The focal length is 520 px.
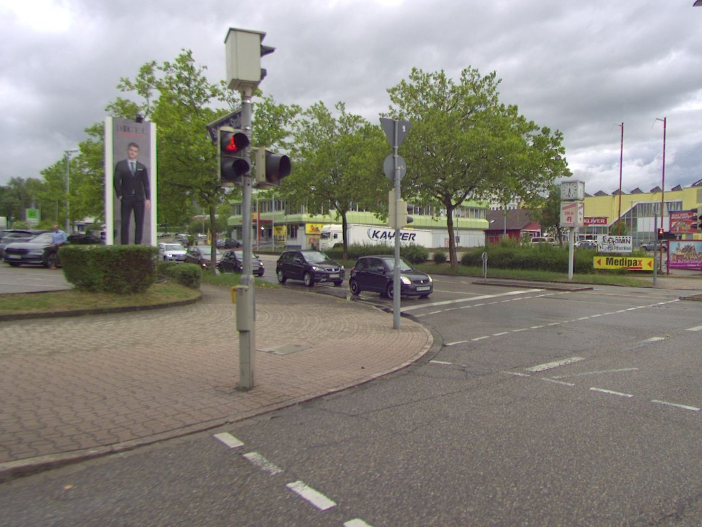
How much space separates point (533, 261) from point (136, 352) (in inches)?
1151

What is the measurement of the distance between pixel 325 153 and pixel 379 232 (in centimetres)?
2930

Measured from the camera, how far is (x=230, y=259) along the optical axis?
30.7 m

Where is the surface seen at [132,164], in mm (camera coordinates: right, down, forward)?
(-7423, -3250, 18590)

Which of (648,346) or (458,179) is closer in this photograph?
(648,346)

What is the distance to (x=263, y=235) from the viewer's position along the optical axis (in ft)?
246

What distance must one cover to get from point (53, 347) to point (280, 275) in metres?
18.5

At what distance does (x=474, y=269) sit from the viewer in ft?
107

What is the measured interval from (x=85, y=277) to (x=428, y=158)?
24600mm

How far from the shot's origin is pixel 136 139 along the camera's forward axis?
18660 mm

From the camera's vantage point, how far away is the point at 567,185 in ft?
92.1

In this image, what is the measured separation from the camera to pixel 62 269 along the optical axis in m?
11.9

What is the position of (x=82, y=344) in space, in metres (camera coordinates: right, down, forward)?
(-3.98, 1.15, 8.21)

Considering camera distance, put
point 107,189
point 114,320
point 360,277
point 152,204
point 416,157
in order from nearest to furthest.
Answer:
point 114,320 < point 107,189 < point 360,277 < point 152,204 < point 416,157

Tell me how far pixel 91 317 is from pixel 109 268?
5.59 feet

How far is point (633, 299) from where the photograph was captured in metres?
16.6

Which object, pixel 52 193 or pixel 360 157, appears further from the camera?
pixel 52 193

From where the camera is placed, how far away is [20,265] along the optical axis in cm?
2311

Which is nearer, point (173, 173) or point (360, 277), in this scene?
point (360, 277)

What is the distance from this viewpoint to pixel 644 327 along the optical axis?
36.1 feet

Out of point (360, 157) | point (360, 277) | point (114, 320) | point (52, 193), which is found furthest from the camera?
point (52, 193)

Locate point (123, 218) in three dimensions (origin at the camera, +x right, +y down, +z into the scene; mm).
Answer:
(-7672, -1488, 18499)

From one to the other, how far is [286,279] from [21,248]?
11.3 metres
